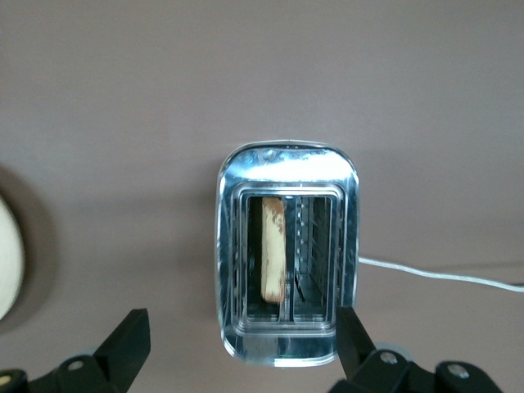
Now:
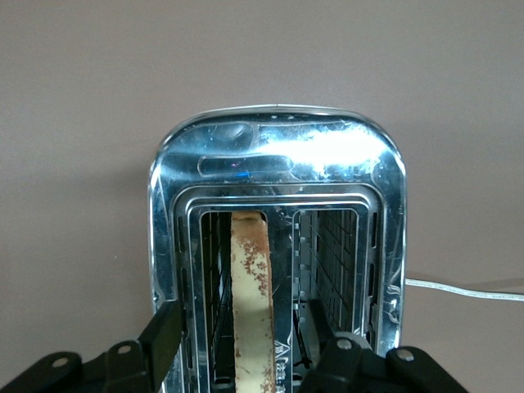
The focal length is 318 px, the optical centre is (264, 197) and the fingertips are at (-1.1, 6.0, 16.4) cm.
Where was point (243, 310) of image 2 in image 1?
[271, 241]
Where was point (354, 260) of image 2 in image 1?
[330, 226]
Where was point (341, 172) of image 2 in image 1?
[323, 176]
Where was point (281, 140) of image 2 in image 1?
[291, 159]
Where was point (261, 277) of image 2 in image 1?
[280, 225]
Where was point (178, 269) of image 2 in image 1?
[232, 228]
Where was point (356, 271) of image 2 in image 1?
[331, 231]
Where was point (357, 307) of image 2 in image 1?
[331, 253]
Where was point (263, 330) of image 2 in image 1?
[280, 252]
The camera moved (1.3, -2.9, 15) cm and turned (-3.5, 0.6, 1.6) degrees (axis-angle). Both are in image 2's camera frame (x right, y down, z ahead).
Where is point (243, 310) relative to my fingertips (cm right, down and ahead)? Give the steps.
In image 1: (271, 241)
Lens distortion: small
Without the rotation = (271, 241) rotated by (3.5, -0.6, -1.6) degrees = (269, 221)
Disparity in y = 221 - 310 = -89 px
Pixels from centre = 221 - 197 = 24 px
Depth = (focal length * move down - pixels from centre * move ahead) / disparity = (318 * (-2.9) - 24 * 15) / (-89) = (-922.2 - 360) / (-89) = -1282.2 / (-89) = 14.4 cm
Right of the camera = (x - centre x) * depth / focal length = (243 - 264) * 14.4 / 318 = -1.0 cm
Down from the camera = (y - centre y) * depth / focal length = (310 - 197) * 14.4 / 318 = 5.1 cm
From the fingertips = (right, down, depth) - fingertips = (-1.0, 5.1, 14.4) - (-1.1, 6.0, 16.4) = (0.1, -0.9, -2.0) cm
Is that point where the fingertips would close? maybe
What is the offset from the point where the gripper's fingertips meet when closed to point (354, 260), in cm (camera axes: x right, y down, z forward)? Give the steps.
In image 1: (330, 226)
Lens distortion: small
Without the rotation = (330, 226) rotated by (3.5, -0.6, -1.6) degrees = (327, 205)
Disparity in y = 205 - 260 = -55 px
Pixels from centre = 205 - 197 = 8 px
Depth = (focal length * move down - pixels from centre * move ahead) / disparity = (318 * (-2.9) - 8 * 15) / (-55) = (-922.2 - 120) / (-55) = -1042.2 / (-55) = 18.9 cm
Right of the camera = (x - centre x) * depth / focal length = (354 - 264) * 18.9 / 318 = 5.3 cm
Down from the camera = (y - centre y) * depth / focal length = (260 - 197) * 18.9 / 318 = 3.7 cm
From the fingertips = (right, down, depth) - fingertips = (5.3, 3.7, 18.9) - (-1.1, 6.0, 16.4) = (6.4, -2.3, 2.5) cm
Is that point where the fingertips would close? no
